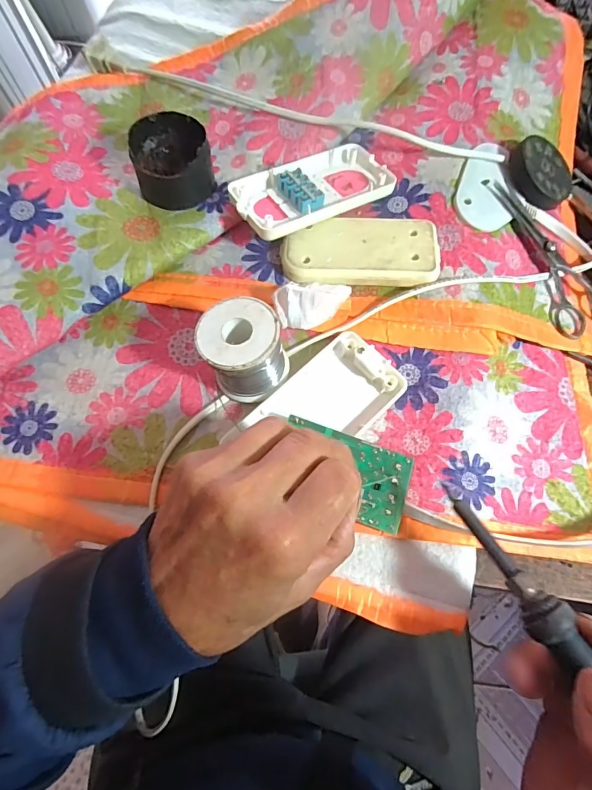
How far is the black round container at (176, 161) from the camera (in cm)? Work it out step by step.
Edge pixels: (171, 111), (171, 211)
True size ~ 7.5 cm
Size in pixels = 211 - 111 = 100 px
Focal length ~ 420 px
Depth = focal length * true size / size in pixels = 420 * 7.5 / 100 = 31.5 cm
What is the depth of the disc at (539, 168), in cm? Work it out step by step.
Edge pixels: (516, 143), (562, 202)
True size ~ 6.0 cm
Size in pixels = sqrt((562 - 516)**2 + (202 - 143)**2) = 75 px
Depth = focal length * true size / size in pixels = 420 * 6.0 / 75 = 33.6 cm
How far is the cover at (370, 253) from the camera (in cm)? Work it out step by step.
Edge pixels: (280, 249), (440, 255)
True size ~ 12.0 cm
Size in pixels = sqrt((440 - 280)**2 + (255 - 249)**2) = 160 px
Depth = focal length * true size / size in pixels = 420 * 12.0 / 160 = 31.5 cm
